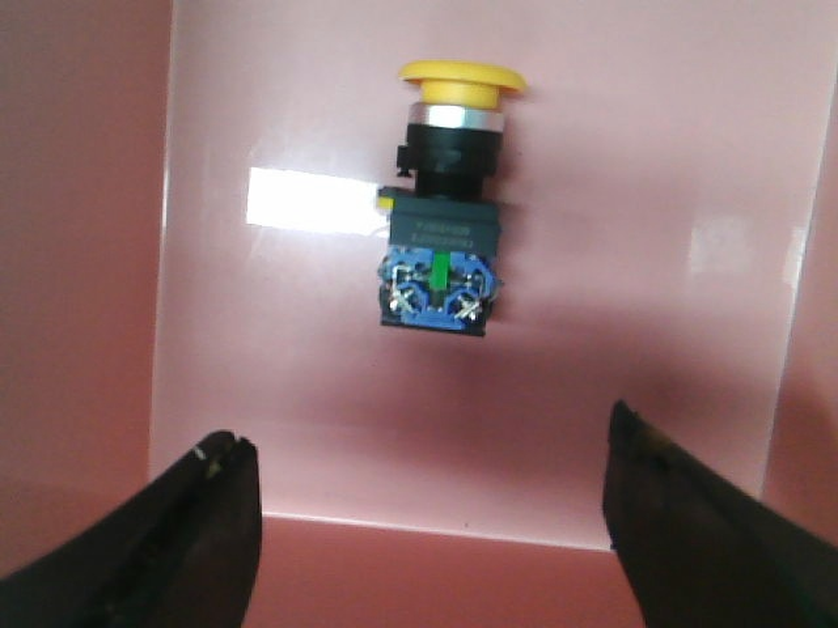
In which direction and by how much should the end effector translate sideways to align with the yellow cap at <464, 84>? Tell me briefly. Maybe 1.0 cm to the right.
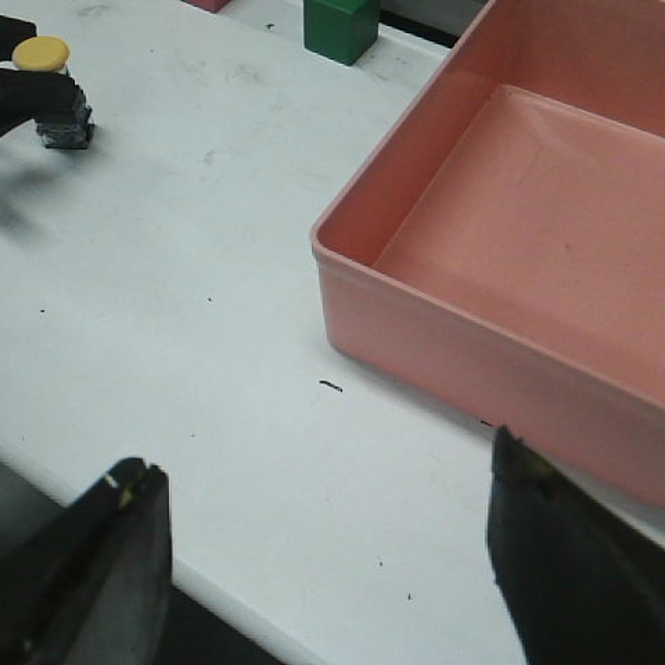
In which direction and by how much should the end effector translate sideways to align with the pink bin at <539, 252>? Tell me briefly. Maybe 15.1 cm to the right.
